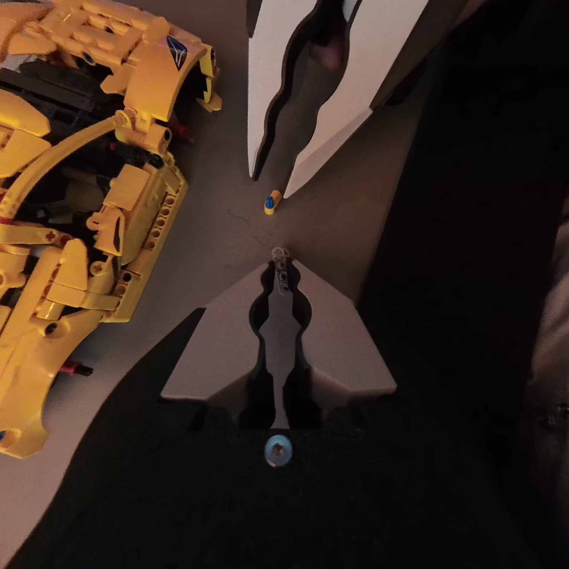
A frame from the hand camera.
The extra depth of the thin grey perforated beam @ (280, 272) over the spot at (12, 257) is 5.4 centimeters.
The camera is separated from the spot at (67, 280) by 11.0 centimeters.
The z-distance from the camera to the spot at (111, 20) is 14.0 centimeters.
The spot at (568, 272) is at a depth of 14.3 centimeters.
